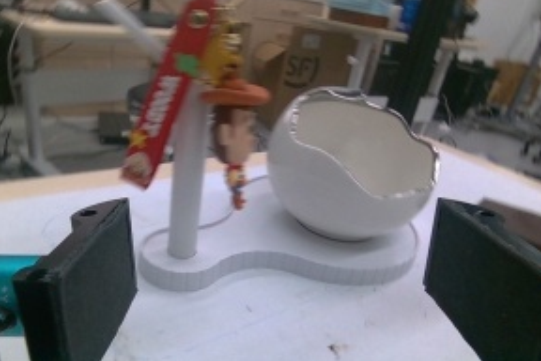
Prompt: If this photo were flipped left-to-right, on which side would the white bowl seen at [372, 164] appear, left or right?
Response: Left.

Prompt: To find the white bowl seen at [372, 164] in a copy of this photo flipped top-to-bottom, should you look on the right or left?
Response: Right.

